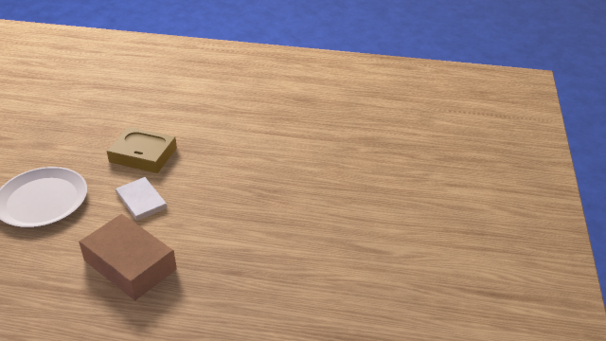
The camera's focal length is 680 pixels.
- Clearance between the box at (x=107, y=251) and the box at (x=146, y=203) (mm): 25
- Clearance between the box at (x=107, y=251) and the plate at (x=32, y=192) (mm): 79
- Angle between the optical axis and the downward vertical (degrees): 50
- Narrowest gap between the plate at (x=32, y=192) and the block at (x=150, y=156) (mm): 54
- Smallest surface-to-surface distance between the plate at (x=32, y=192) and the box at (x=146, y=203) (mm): 40
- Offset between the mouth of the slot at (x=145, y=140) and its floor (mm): 3
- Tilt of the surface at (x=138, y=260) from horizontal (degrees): 0
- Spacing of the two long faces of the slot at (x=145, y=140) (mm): 31
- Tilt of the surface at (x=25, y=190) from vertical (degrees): 89
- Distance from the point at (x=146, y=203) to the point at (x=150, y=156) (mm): 92
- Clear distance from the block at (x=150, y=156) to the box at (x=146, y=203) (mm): 23
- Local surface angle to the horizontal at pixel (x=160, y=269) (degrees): 90
